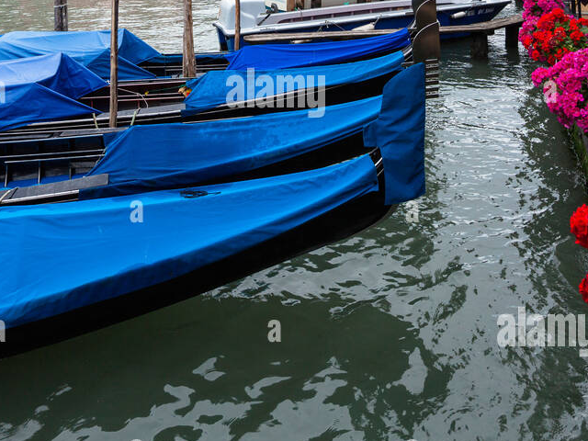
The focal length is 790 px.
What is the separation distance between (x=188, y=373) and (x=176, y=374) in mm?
57

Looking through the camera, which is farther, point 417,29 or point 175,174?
point 417,29

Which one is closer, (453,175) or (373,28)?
(453,175)

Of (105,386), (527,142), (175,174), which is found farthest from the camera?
(527,142)

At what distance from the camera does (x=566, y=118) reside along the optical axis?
3614mm

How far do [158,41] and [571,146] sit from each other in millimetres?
10153

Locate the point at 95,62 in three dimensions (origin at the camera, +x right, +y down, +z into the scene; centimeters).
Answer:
(-200, -159, 783)

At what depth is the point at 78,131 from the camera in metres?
6.24

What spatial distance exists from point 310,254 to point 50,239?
2.02 meters

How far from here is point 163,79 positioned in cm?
816

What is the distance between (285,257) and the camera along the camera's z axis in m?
4.12

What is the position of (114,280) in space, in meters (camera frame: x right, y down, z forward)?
(-0.84, 0.28, 3.73)

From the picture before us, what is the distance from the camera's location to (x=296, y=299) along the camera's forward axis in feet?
15.2

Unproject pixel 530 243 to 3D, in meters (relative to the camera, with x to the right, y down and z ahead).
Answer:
(1.56, 0.14, 5.31)

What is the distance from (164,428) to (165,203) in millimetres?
1017

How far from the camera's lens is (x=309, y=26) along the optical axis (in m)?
12.3

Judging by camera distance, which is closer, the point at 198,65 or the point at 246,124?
the point at 246,124

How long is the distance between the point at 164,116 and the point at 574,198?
11.4ft

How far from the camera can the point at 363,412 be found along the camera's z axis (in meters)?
3.61

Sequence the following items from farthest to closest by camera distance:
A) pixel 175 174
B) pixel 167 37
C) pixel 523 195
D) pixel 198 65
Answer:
pixel 167 37 → pixel 198 65 → pixel 523 195 → pixel 175 174

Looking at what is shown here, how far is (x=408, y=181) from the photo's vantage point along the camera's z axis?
172 inches

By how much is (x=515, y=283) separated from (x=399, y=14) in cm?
841

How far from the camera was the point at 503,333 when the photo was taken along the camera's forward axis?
4.20m
